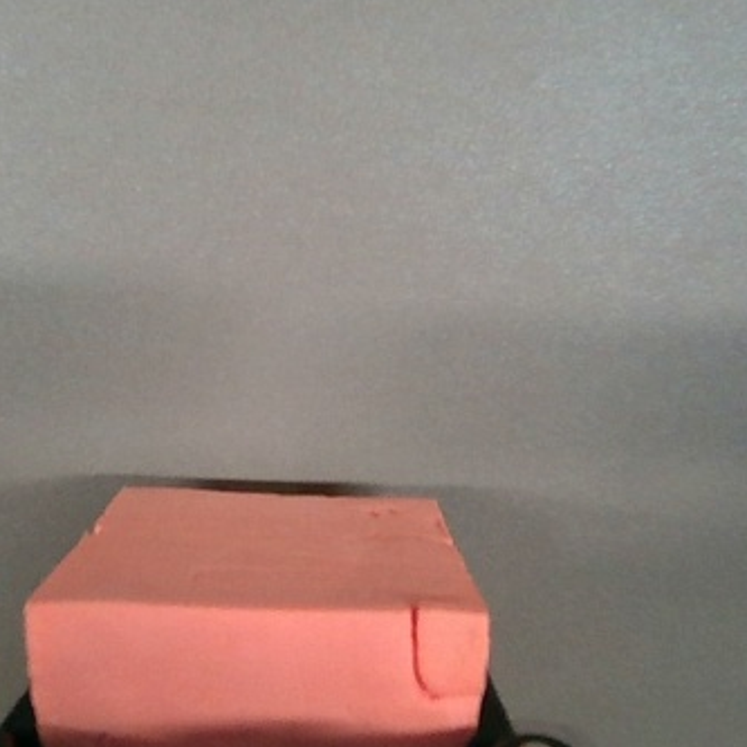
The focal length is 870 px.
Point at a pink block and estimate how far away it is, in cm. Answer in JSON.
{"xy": [259, 665], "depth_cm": 11.5}
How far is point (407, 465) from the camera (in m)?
0.19
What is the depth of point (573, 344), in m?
0.19
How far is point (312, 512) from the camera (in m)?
0.16
